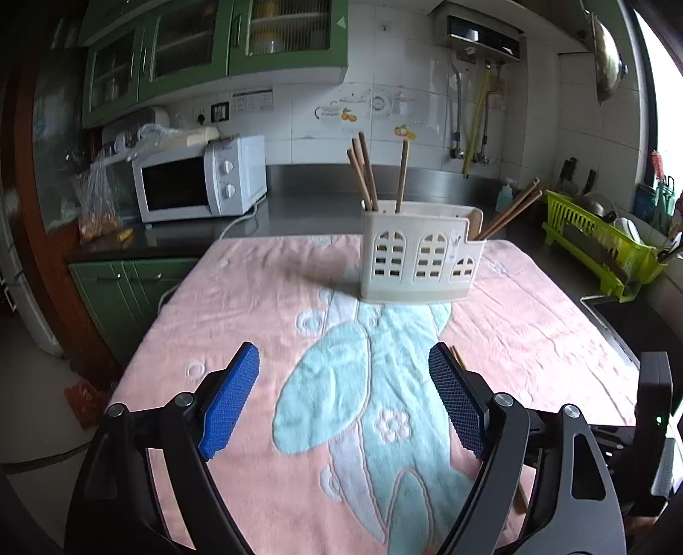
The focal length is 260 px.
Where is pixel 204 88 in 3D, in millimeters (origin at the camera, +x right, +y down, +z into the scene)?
(-502, -672, 667)

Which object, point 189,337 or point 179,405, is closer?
point 179,405

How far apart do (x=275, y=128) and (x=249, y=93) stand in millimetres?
209

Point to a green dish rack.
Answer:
[598,239]

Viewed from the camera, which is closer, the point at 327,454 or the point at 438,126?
the point at 327,454

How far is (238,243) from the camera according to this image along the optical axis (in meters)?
0.578

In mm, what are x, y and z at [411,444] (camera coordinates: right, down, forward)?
(65, 164, 213)

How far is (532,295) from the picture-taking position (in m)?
0.423

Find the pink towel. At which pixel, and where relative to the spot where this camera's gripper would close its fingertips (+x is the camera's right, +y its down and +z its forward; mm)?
(265, 308), offset (-119, 14, 254)

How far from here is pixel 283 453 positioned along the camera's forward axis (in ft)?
0.655

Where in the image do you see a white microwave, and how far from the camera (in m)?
[197,182], 0.697 m

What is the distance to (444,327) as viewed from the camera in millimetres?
359

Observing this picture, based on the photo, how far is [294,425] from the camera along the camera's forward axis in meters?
0.228

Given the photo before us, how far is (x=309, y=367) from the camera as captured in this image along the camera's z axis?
0.964 ft

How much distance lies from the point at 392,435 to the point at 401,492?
0.210 ft

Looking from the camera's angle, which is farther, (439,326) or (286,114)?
(286,114)

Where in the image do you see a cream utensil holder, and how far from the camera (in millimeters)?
[421,258], 366 millimeters

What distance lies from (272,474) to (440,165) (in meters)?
1.220

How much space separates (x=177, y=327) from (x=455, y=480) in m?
0.402

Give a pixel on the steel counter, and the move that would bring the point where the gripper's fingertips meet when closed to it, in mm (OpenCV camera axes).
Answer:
(307, 205), offset (-126, -280, 760)

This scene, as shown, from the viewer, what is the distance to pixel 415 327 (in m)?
0.357

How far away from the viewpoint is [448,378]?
9.1 centimetres
